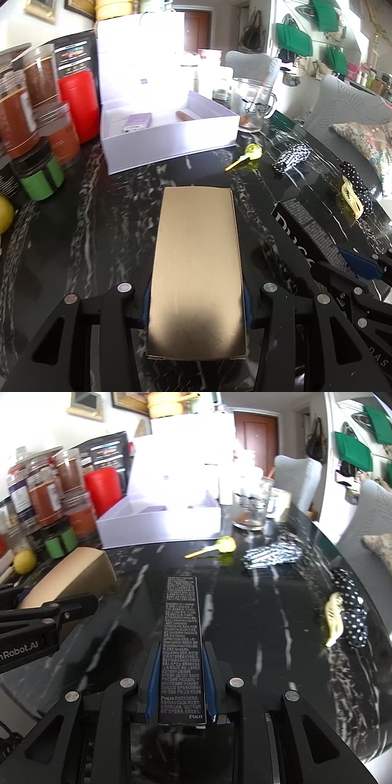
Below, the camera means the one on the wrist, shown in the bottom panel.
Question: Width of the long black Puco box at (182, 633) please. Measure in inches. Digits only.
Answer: 1.0

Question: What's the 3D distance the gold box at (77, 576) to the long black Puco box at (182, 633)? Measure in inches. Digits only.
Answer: 3.7

